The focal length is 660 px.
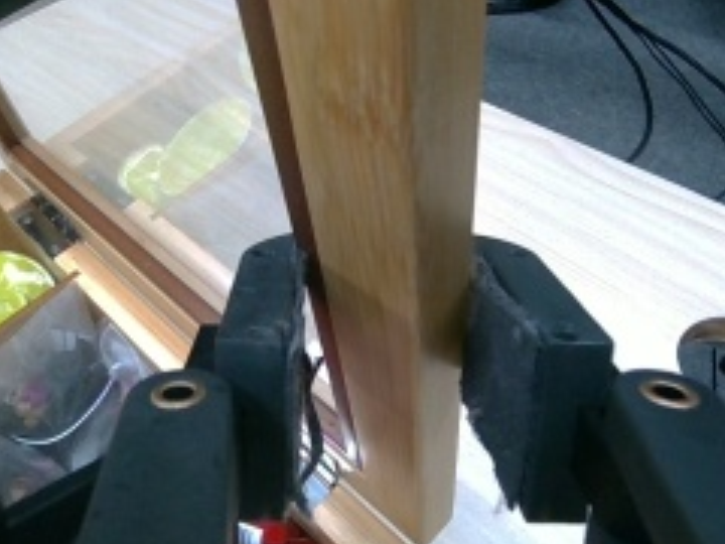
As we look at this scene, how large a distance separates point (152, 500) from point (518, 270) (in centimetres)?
5.8

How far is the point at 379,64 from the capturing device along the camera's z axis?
0.219ft

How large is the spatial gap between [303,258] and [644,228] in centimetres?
27.8

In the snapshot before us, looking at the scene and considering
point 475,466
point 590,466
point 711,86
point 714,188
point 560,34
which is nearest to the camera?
point 590,466

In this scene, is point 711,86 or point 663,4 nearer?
point 711,86

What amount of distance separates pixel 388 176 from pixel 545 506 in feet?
0.142

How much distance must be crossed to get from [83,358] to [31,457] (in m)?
0.034

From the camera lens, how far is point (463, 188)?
0.264 feet

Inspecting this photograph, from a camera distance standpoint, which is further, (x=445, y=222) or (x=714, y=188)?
(x=714, y=188)

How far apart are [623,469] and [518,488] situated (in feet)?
0.055

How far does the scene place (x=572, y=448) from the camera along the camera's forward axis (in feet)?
0.257

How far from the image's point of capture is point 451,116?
0.073 m

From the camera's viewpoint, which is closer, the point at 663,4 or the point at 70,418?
the point at 70,418

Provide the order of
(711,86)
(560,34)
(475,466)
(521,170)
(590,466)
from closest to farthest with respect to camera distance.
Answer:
(590,466) → (475,466) → (521,170) → (711,86) → (560,34)

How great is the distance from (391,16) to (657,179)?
0.326 metres

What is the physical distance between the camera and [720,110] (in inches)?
53.98

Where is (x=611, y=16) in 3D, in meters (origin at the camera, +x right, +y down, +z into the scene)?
(0.610, -0.629, 1.618)

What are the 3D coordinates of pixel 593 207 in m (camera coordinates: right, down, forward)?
(0.117, -0.034, 0.341)

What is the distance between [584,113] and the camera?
4.555ft

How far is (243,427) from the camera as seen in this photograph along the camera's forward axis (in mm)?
73

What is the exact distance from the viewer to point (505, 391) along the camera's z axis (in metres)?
0.085

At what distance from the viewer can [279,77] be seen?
0.078 metres

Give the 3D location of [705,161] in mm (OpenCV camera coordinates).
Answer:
(652, -212, 1278)
